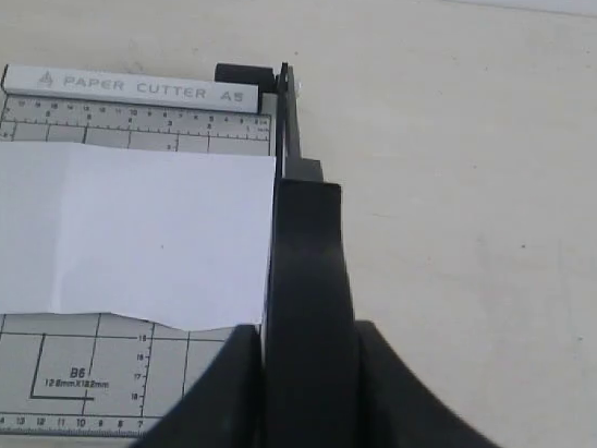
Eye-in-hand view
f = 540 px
**Question:** Check which of the point at (180, 198) and the point at (305, 366) is farther from the camera.
**Answer:** the point at (180, 198)

**Question:** Check which of the point at (35, 447) and the point at (320, 269) is farther from the camera.
**Answer:** the point at (35, 447)

**Question:** Check which of the point at (77, 315) and the point at (570, 292) is farther from the camera.
**Answer:** the point at (570, 292)

